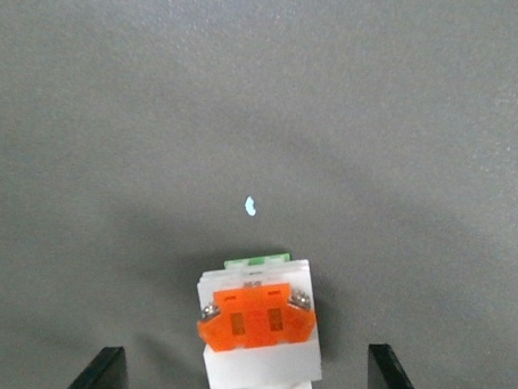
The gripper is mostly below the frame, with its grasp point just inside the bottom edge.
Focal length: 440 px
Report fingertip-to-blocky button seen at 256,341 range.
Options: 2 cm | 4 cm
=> 4 cm
